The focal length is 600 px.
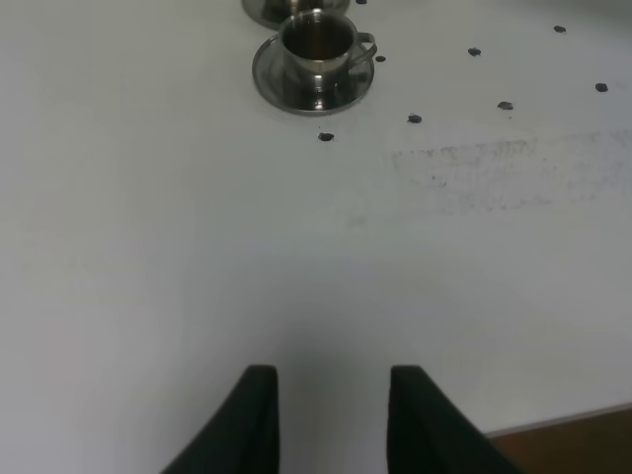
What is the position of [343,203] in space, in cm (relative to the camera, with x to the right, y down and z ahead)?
(1.6, -2.8, 45.2)

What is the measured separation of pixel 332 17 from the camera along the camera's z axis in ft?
1.65

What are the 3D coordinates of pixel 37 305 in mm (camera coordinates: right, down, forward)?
(-188, 43, 400)

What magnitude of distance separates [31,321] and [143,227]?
9.7cm

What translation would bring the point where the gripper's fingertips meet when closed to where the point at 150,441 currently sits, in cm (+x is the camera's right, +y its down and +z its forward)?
(-10.1, 8.5, 22.1)

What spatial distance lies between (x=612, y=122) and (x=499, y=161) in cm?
10.8

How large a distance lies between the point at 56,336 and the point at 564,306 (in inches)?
12.92

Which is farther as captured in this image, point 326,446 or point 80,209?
point 80,209

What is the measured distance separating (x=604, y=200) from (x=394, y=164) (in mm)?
158

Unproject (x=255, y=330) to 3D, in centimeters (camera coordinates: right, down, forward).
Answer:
(-4.3, 5.8, 38.8)

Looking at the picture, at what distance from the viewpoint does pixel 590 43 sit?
0.56 meters

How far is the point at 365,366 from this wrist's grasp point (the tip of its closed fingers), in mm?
253

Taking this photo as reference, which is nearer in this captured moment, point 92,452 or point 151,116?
point 92,452

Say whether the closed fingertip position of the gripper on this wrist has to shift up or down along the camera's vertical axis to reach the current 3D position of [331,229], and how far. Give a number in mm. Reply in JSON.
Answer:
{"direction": "up", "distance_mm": 38}

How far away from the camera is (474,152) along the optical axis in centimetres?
48.2

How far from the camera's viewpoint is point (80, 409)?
35.6cm

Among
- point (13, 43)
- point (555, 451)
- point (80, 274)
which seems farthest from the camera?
point (13, 43)

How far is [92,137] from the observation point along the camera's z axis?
0.49 meters

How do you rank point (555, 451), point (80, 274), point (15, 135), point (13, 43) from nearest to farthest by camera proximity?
1. point (555, 451)
2. point (80, 274)
3. point (15, 135)
4. point (13, 43)

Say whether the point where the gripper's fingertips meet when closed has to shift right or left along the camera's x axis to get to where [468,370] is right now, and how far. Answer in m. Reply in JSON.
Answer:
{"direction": "right", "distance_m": 0.087}

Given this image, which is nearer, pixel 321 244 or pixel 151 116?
pixel 321 244

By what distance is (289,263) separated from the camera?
1.377 feet

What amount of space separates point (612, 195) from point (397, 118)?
0.581ft

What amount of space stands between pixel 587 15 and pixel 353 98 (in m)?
0.26

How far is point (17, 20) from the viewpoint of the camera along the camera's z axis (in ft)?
1.92

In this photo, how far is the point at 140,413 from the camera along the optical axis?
35.4 cm

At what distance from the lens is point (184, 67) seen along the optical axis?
0.54 m
